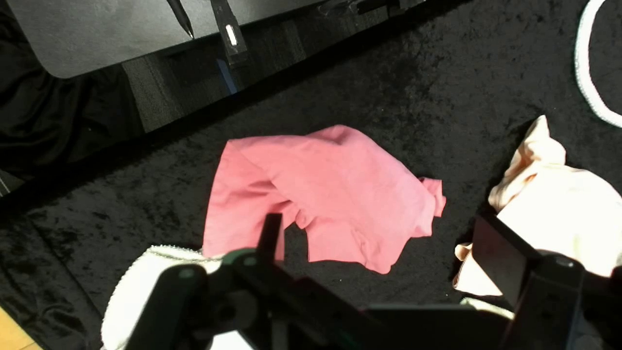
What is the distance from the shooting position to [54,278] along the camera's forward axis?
39.7cm

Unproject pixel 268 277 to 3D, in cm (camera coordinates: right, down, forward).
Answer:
(-1.2, 3.0, 10.6)

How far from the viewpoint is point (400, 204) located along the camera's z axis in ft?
1.286

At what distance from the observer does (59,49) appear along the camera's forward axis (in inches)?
13.70

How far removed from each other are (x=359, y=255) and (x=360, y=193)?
110 millimetres

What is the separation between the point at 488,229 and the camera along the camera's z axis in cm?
14.8

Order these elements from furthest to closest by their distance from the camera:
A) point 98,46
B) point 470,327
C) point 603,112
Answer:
1. point 603,112
2. point 98,46
3. point 470,327

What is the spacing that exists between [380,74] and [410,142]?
0.094 metres

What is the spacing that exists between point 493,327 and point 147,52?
1.255ft

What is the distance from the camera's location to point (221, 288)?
0.110 metres

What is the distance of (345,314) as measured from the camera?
0.084m

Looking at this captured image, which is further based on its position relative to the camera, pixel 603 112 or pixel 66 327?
pixel 603 112

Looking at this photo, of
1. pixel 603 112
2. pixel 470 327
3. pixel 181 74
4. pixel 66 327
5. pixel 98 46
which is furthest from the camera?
pixel 181 74

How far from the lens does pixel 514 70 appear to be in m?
0.443

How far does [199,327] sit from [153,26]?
0.340 meters

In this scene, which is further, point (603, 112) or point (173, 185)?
point (603, 112)

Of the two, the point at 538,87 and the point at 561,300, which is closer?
the point at 561,300

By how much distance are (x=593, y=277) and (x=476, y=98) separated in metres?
0.372

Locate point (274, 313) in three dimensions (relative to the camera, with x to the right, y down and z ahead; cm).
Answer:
(-1.0, 3.6, 9.4)

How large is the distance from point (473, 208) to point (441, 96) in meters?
0.166

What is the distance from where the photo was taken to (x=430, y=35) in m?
0.408

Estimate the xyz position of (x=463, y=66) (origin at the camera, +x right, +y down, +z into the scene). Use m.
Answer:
(0.183, -0.133, 0.428)

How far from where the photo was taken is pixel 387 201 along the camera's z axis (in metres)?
0.390
